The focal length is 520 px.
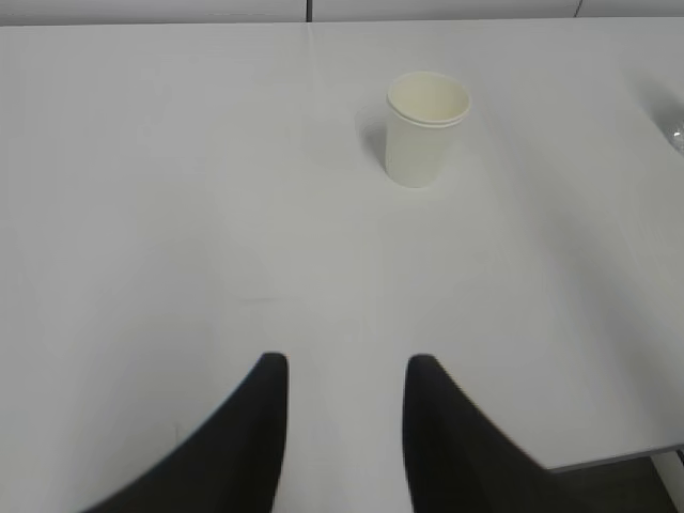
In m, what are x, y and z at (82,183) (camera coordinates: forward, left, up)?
(0.468, 0.229, 0.049)

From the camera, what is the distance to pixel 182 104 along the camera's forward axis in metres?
0.55

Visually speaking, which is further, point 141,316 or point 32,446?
point 141,316

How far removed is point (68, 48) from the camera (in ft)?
1.98

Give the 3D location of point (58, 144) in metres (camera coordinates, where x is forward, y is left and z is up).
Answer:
(0.498, 0.267, 0.089)

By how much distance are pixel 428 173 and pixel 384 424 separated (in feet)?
0.76

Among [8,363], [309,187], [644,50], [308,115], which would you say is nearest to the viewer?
[8,363]

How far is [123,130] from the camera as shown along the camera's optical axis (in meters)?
0.52

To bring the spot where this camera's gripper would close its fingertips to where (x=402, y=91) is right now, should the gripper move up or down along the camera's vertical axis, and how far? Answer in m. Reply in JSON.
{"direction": "up", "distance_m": 0.163}

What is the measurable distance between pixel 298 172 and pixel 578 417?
306 millimetres

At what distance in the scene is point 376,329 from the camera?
39.3 centimetres

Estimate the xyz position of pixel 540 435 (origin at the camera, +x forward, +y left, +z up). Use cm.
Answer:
(34.9, -13.1, -12.9)

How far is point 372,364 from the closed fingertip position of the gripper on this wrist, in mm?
260

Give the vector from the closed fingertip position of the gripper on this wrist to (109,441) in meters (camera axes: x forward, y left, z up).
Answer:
(0.207, 0.146, -0.094)

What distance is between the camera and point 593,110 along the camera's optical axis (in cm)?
59.7

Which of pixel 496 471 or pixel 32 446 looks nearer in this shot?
pixel 496 471

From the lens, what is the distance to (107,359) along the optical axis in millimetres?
363

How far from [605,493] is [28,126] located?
570 mm

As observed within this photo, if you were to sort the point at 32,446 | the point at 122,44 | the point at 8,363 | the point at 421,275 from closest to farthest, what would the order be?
the point at 32,446 < the point at 8,363 < the point at 421,275 < the point at 122,44

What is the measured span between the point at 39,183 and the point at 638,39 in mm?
744

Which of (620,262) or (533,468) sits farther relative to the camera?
(620,262)

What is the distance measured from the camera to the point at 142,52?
0.61 m

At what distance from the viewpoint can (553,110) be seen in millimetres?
591

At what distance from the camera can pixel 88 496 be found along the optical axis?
30.7cm

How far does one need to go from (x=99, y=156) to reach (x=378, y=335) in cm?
31.0

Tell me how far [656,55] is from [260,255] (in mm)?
599

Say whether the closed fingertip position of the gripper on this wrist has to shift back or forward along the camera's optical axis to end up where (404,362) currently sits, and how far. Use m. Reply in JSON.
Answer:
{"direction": "forward", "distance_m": 0.256}
